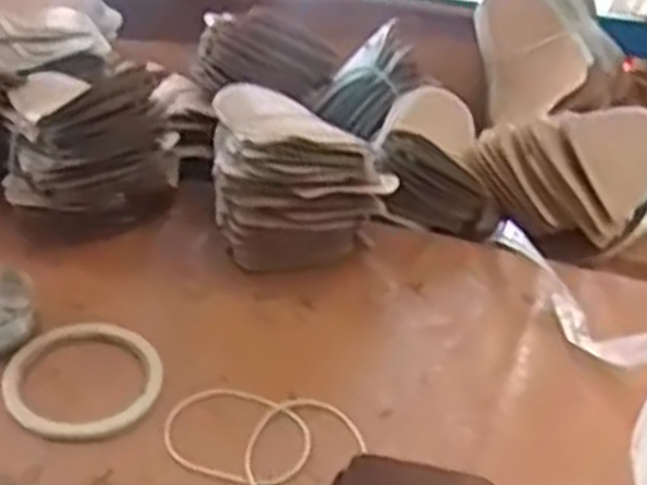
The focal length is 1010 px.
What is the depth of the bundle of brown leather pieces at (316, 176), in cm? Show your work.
Opposite edges: (259, 85), (259, 271)
Physical span ≈ 13.6 cm
Apparent span = 271 − 85 = 186 px
Distance = focal length × physical span ÷ apparent span = 1010 × 13.6 ÷ 186 = 73.8 cm
